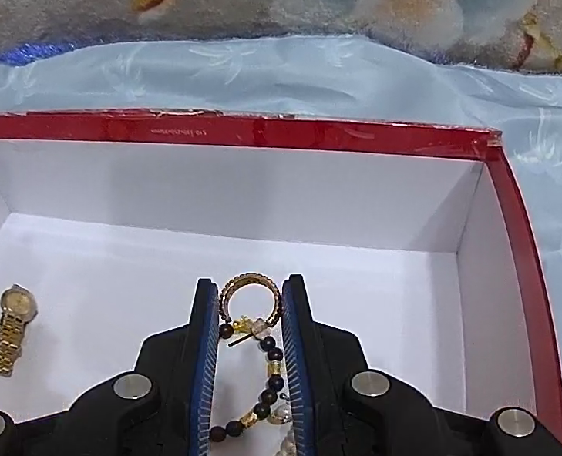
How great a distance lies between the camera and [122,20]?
344 millimetres

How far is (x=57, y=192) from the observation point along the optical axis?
291mm

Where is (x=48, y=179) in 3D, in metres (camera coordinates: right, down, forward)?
(-0.150, -0.029, 0.284)

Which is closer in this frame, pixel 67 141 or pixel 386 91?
pixel 67 141

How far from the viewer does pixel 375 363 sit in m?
0.233

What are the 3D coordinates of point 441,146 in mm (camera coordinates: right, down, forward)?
(78, -38, 221)

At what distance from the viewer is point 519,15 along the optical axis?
308 millimetres

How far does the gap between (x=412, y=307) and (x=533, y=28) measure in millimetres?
243

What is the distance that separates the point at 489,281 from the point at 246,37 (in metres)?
0.263

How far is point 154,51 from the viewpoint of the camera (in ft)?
1.104

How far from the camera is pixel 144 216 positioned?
0.294 metres

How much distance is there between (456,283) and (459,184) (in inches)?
2.36

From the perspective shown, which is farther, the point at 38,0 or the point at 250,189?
the point at 38,0

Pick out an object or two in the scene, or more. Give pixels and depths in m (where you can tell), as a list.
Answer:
- gold hoop [249, 279]
- gold watch [14, 330]: 0.242 m

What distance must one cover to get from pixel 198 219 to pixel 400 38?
203 millimetres

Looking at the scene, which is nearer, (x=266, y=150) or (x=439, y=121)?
(x=266, y=150)

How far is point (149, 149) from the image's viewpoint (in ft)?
0.826

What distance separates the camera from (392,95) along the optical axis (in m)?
0.301
